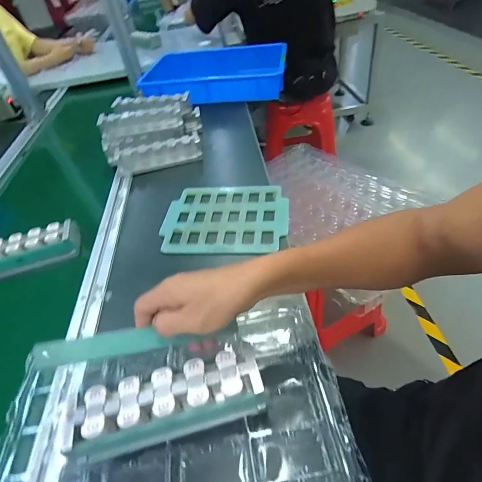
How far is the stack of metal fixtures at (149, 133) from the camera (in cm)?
79.4
